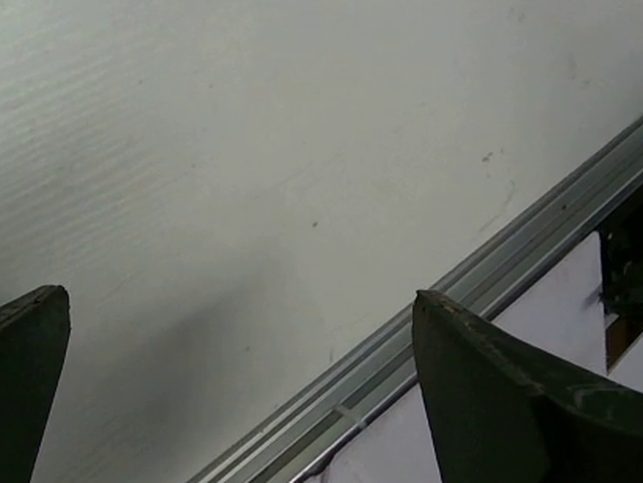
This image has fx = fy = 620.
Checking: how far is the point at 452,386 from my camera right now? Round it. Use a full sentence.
By my estimate, the point at 452,386 is 12 cm from the camera.

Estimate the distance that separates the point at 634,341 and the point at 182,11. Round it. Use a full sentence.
Going straight from the point at 634,341 to the point at 182,11 covers 40 cm.

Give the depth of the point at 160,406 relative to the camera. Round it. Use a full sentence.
The z-distance from the camera to the point at 160,406 is 24 cm.

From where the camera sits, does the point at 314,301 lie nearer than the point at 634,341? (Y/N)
Y.

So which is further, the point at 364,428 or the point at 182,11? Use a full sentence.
From the camera's viewpoint, the farther of the point at 364,428 and the point at 182,11 is the point at 364,428.

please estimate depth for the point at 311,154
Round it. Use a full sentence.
The camera's distance to the point at 311,154 comes out to 26 cm.

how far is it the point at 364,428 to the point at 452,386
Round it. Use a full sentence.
Measured in 3D, the distance from the point at 364,428 to the point at 452,386 is 20 cm.

